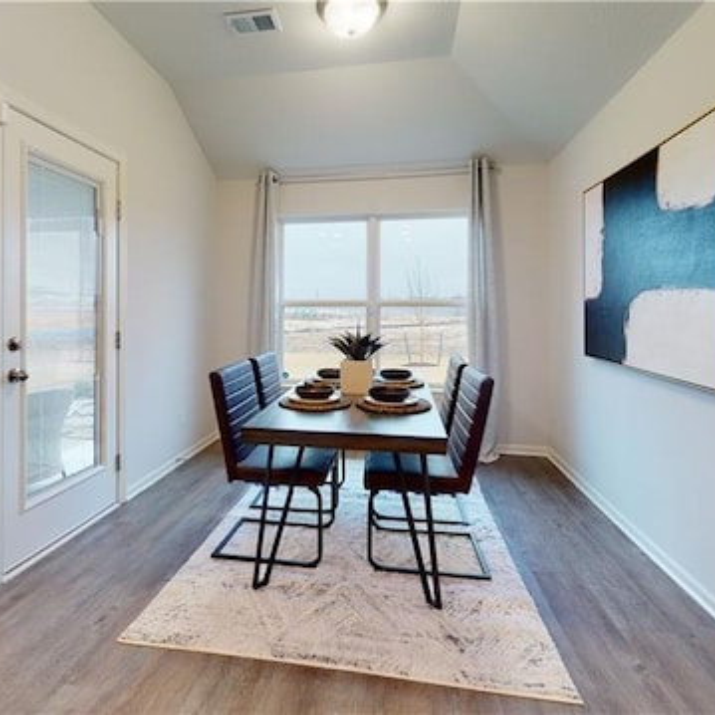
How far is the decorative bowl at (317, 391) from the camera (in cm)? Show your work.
Edges: (294, 391), (335, 390)
True span ≈ 20.2 cm
Apparent span = √((335 - 294)² + (391 - 390)²) = 41 px
Focal length ≈ 520 px
Distance from the camera = focal length × true span / apparent span = 520 × 20.2 / 41 = 256.2 cm
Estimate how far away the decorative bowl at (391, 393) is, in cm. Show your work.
Edges: (368, 393), (410, 395)
True span ≈ 20.9 cm
Apparent span = √((410 - 368)² + (395 - 393)²) = 42 px
Distance from the camera = focal length × true span / apparent span = 520 × 20.9 / 42 = 258.8 cm
